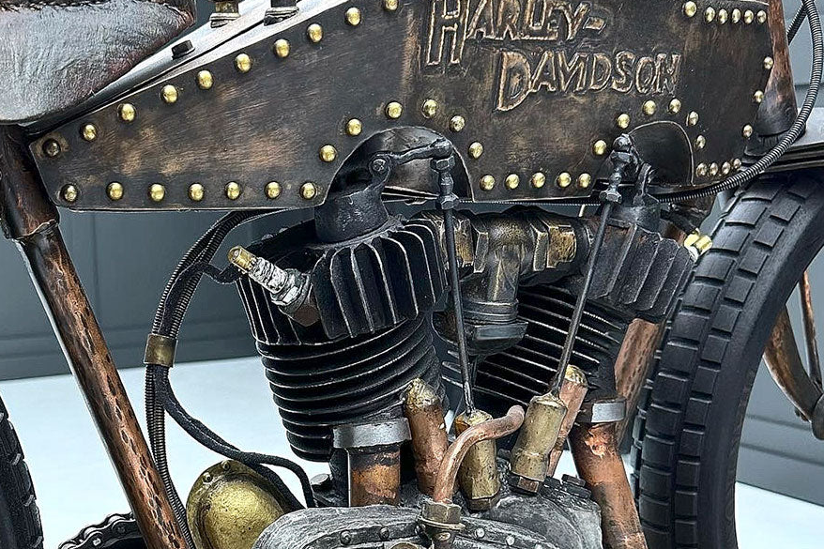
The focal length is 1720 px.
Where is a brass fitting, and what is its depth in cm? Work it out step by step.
Pixel: (536, 441)
Edges: (521, 491), (553, 392)
Apparent size = sqrt((553 - 521)^2 + (491 - 392)^2) = 104 px
Actual size ≈ 8.7 cm
Depth = focal length * actual size / apparent size = 1720 * 8.7 / 104 = 143.9 cm
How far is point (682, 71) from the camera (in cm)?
147.5
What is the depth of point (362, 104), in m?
1.324
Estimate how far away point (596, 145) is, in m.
1.440
